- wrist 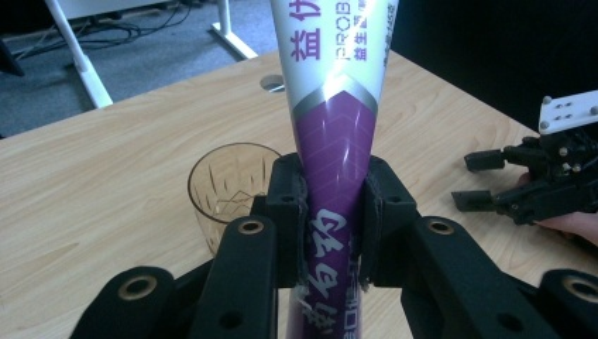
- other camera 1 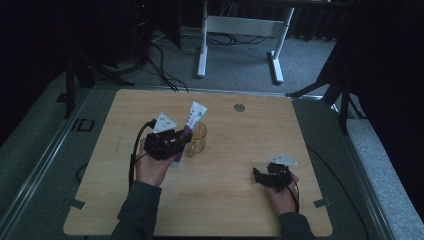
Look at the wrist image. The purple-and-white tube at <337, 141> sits 8.5 cm from the camera.
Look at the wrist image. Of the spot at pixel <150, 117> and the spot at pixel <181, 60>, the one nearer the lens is the spot at pixel <150, 117>.
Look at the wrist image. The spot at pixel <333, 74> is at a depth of 8.1 cm.
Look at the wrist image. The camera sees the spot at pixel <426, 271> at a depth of 6.5 cm.
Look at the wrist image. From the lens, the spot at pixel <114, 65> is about 149.9 cm away.
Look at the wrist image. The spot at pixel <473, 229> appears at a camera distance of 33.8 cm.
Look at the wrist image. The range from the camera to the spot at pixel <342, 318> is 9.2 cm.
